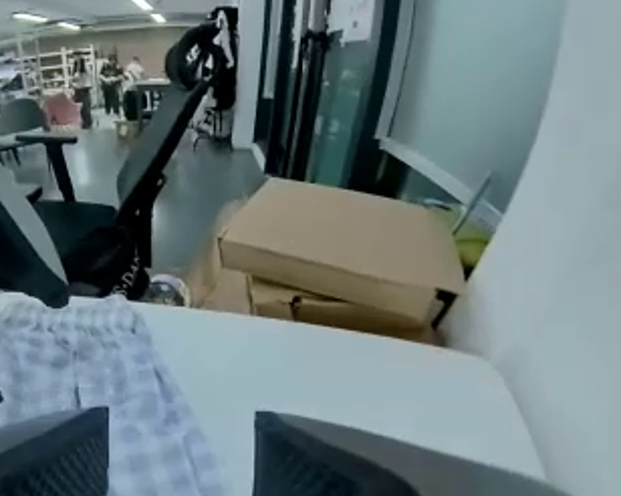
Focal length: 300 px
- At which pixel can you see any pants, and how far away, in inches?
- (x=130, y=444), 6.1 in
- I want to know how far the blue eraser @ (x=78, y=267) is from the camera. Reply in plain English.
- The camera can't see the blue eraser from here.
